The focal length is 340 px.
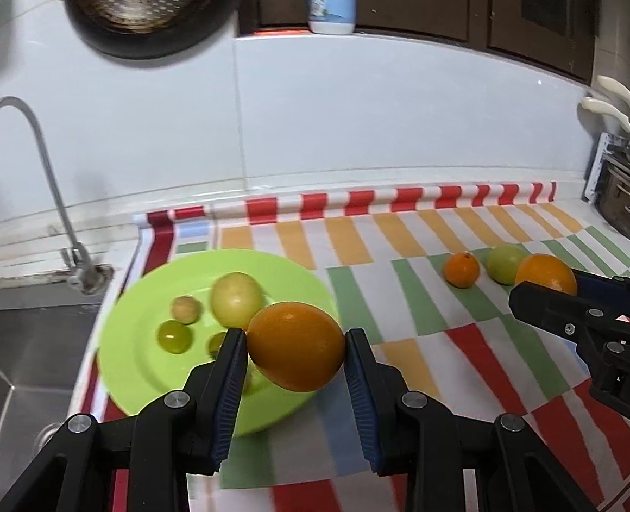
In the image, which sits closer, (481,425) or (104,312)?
(481,425)

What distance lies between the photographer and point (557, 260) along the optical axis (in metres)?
0.136

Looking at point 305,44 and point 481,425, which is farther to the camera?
point 305,44

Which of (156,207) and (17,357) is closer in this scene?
(17,357)

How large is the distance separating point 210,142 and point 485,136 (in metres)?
0.417

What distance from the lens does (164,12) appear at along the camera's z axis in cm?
25.1

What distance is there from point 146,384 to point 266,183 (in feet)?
0.989

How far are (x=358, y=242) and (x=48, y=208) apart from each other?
456mm

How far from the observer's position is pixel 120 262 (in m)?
0.382

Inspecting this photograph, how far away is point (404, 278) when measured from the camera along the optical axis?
36.2 cm

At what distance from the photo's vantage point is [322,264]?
0.380m

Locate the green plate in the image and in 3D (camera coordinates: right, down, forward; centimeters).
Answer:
[131,349], at (-16.2, 8.4, 25.7)

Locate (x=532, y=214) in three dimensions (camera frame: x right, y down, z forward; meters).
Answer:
(0.387, -0.072, 0.498)

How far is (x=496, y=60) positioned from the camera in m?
0.389

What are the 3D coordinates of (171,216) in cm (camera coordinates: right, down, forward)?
(-18.7, -5.2, 40.7)

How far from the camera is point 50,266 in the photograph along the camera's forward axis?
0.372 meters

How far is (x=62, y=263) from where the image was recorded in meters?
0.376

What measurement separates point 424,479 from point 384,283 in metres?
0.309
